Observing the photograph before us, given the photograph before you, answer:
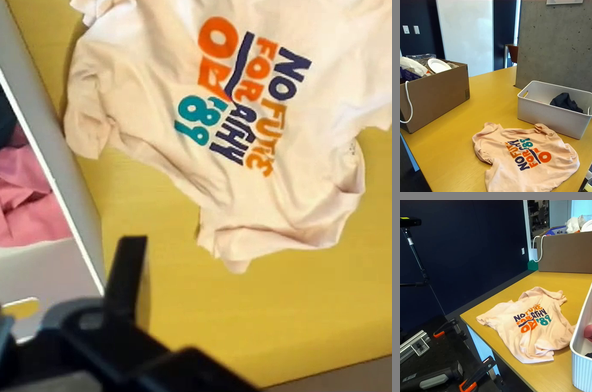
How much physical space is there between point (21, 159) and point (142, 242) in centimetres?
60.2

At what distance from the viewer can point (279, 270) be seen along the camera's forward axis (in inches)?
36.64

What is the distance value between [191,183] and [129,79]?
0.527ft

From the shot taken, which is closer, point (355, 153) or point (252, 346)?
point (355, 153)

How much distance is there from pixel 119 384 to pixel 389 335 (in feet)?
3.310

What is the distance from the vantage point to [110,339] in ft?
0.362

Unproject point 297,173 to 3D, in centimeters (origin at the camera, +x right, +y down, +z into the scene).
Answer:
(13.5, -2.9, 82.9)

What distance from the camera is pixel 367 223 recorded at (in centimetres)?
89.7

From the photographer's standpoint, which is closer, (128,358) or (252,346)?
(128,358)

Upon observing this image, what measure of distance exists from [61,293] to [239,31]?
1.300ft

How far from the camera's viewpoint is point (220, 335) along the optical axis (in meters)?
0.994

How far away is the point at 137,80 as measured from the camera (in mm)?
736

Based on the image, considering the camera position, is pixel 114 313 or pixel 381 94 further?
pixel 381 94

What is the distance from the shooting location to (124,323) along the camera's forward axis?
11.5 centimetres

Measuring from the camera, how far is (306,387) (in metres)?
1.057

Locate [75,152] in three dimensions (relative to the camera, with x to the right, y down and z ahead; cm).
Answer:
(-14.7, -5.4, 78.1)

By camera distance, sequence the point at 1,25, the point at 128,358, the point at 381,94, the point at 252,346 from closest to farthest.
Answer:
the point at 128,358 → the point at 1,25 → the point at 381,94 → the point at 252,346

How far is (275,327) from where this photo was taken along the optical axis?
3.263 feet

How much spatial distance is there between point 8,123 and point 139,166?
6.84 inches

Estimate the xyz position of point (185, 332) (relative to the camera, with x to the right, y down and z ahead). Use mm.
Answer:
(-16, 212, 982)

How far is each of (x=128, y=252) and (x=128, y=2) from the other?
0.585m

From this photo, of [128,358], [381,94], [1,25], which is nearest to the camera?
[128,358]

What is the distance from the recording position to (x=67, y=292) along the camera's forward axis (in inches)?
32.01
